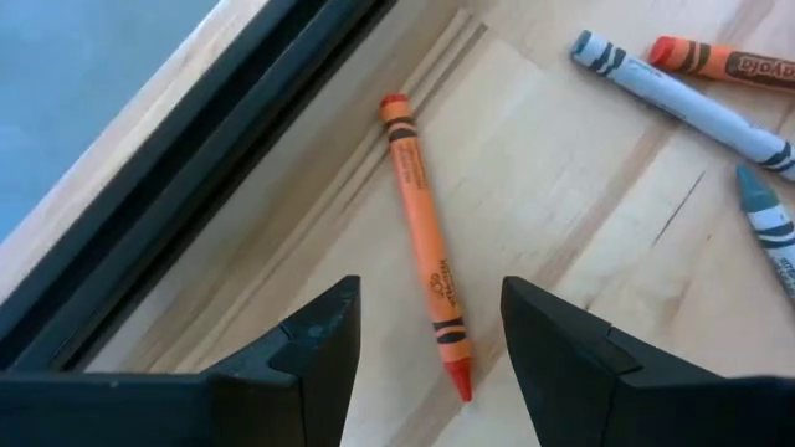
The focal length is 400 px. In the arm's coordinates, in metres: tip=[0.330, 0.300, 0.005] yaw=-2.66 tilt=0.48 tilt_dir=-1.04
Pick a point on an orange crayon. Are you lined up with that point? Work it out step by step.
Orange crayon: pixel (425, 250)
Going straight down, the gripper lands at: (436, 296)
Offset right in the image ≈ -0.003 m
Offset up in the image ≈ 0.013 m
Image right, in the arm's axes = (cos(yaw), sin(yaw)) = (cos(-2.66), sin(-2.66)) = (-0.886, -0.463)
Image up, in the arm's axes = (-sin(yaw), cos(yaw)) = (0.463, -0.886)
Move = offset right * image right + offset up * image up = -0.003 * (-0.886, -0.463) + 0.013 * (0.463, -0.886) = (0.009, -0.010) m
New position = tip + move = (0.330, 0.300) + (0.009, -0.010) = (0.339, 0.290) m
Length of the move = sqrt(0.009^2 + (-0.010)^2) = 0.013 m
Lined up (within 0.02 m)? 0.013 < 0.02, so yes
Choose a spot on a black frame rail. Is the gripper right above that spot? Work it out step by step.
Black frame rail: pixel (163, 186)
Going straight down, the gripper lands at: (436, 296)
Offset right in the image ≈ -0.069 m
Offset up in the image ≈ 0.027 m
Image right, in the arm's axes = (cos(yaw), sin(yaw)) = (cos(-2.66), sin(-2.66)) = (-0.886, -0.463)
Image up, in the arm's axes = (-sin(yaw), cos(yaw)) = (0.463, -0.886)
Move = offset right * image right + offset up * image up = -0.069 * (-0.886, -0.463) + 0.027 * (0.463, -0.886) = (0.074, 0.008) m
New position = tip + move = (0.330, 0.300) + (0.074, 0.008) = (0.404, 0.308) m
Length of the move = sqrt(0.074^2 + 0.008^2) = 0.074 m
Lined up (within 0.02 m)? 0.074 >= 0.02, so no
